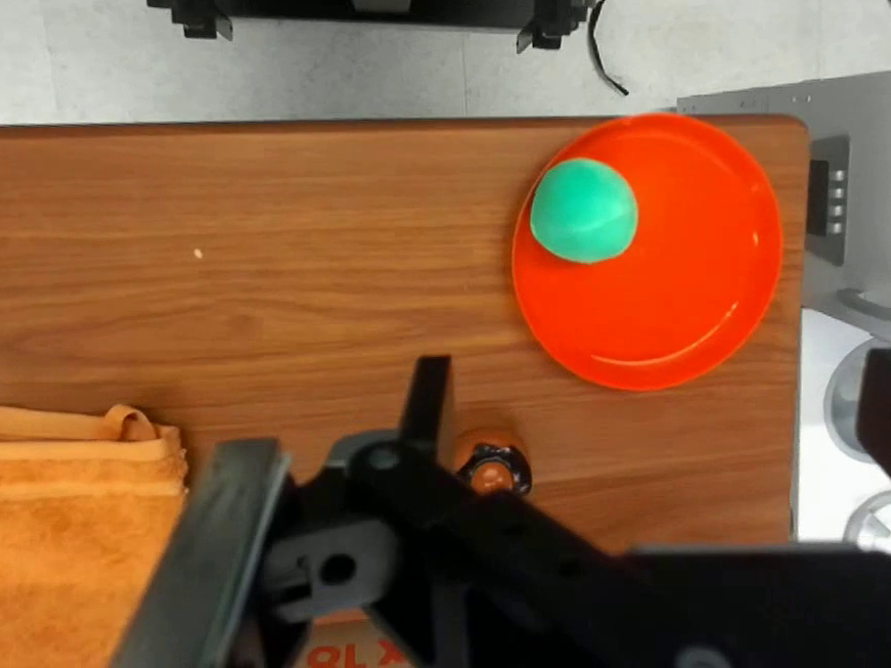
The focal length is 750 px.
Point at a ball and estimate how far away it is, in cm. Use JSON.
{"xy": [583, 210], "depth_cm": 44.4}
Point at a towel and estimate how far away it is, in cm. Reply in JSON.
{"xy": [26, 545], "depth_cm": 46.3}
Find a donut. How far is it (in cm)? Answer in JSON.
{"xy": [494, 462], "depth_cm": 51.0}
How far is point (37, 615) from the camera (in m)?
0.477
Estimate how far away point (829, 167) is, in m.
0.803
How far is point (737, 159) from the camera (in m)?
0.500
